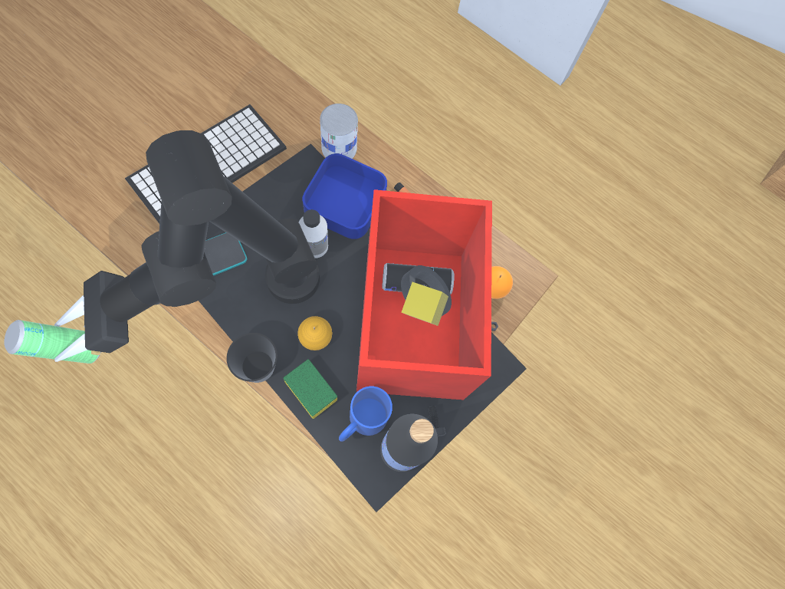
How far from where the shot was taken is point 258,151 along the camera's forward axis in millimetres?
1238

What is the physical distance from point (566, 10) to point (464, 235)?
1.521m

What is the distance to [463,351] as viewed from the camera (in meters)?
1.098

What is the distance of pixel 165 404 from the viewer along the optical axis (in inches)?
76.68

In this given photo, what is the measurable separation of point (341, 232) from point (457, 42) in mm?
1673

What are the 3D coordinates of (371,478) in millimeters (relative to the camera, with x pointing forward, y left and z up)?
(1058, 37, -324)

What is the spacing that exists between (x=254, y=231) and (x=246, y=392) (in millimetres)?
1227

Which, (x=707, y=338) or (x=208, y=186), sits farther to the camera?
(x=707, y=338)

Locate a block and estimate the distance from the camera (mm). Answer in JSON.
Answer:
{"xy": [425, 304], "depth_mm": 978}

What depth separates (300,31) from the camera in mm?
2485

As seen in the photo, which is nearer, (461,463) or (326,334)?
(326,334)

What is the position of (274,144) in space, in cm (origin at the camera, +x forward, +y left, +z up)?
(124.7, 24.5, 31.2)

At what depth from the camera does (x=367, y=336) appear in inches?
36.05

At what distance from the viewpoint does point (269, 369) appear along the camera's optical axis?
1104mm

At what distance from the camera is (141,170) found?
1206 millimetres

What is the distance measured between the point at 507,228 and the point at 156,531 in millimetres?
1566

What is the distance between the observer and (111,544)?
180.0 centimetres

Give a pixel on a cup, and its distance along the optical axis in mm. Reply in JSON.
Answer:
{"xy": [252, 357], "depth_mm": 1108}
